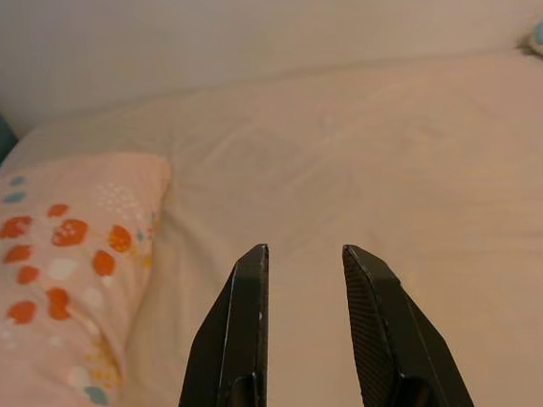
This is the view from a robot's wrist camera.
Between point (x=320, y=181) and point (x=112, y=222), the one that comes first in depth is point (x=112, y=222).
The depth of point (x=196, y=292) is 46.8 cm.
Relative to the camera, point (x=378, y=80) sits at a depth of 82.2 cm.
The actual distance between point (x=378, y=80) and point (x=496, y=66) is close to 26.7 cm.
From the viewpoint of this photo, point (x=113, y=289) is 39.8 cm away.
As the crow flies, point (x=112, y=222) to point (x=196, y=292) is 12.9 cm.
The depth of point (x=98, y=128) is 81.6 cm.
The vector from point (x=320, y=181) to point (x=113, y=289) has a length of 33.4 cm.
